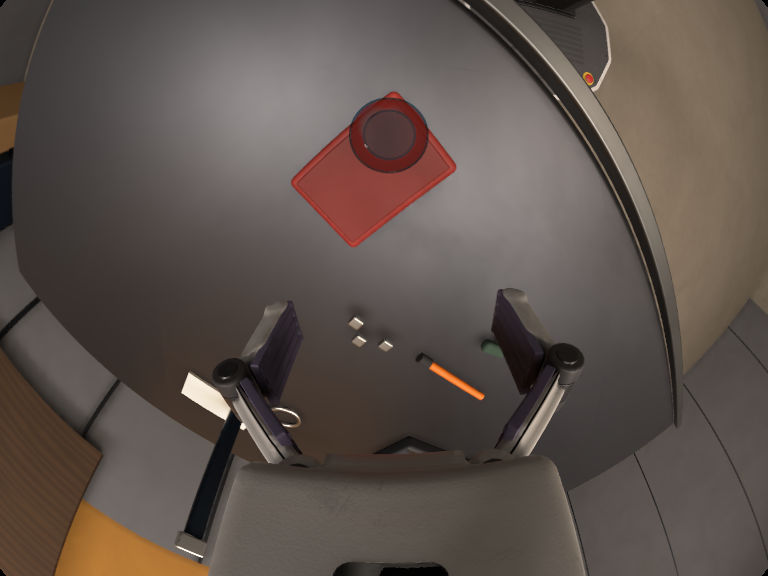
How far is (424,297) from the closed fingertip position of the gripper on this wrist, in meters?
0.214

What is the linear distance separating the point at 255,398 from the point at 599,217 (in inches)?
15.27

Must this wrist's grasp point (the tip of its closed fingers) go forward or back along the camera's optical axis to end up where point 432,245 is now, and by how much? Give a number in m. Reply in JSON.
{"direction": "forward", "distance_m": 0.174}

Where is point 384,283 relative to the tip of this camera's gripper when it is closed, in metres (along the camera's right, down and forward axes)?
(-0.005, -0.018, 0.200)

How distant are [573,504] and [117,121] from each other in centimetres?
410.4

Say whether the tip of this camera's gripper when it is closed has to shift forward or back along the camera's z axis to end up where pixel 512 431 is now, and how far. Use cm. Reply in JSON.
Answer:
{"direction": "back", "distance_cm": 6.9}

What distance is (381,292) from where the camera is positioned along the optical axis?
34.2cm

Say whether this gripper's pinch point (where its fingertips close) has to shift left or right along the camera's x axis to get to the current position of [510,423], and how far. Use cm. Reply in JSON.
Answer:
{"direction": "right", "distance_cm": 2.9}

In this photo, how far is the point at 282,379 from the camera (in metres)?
0.113

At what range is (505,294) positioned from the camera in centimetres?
12.0

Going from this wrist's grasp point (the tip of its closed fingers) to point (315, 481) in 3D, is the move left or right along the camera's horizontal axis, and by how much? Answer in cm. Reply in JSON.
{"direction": "left", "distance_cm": 1.9}

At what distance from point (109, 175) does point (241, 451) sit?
695mm

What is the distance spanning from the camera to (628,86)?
2.424 ft

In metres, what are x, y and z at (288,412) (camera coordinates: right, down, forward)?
(-0.174, 0.227, 0.469)

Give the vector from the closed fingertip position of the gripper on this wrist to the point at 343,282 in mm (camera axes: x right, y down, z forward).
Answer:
(-53, -20, 201)

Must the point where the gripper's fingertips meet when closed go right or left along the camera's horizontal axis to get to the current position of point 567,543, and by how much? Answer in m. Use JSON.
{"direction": "right", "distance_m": 0.027}

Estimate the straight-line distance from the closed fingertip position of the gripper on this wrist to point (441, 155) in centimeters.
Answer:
18.4

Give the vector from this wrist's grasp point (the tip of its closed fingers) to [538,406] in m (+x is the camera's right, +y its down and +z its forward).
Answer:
(0.040, 0.022, -0.065)

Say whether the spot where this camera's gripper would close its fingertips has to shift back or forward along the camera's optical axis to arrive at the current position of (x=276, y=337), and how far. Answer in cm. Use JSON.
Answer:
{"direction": "back", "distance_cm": 2.4}

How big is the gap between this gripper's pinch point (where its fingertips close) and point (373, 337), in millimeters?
250
